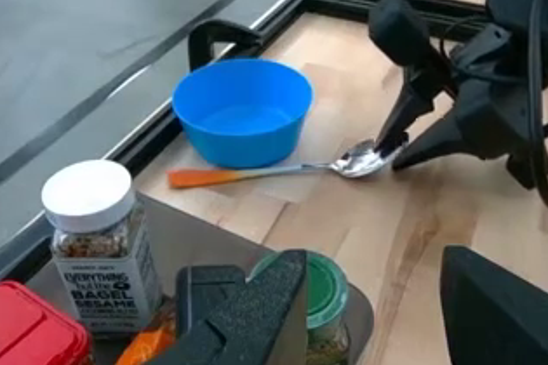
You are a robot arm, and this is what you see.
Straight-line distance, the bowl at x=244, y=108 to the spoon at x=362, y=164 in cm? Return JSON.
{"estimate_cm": 13.1}
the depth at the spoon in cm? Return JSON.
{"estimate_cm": 47.4}
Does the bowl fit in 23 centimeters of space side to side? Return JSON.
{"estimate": true}
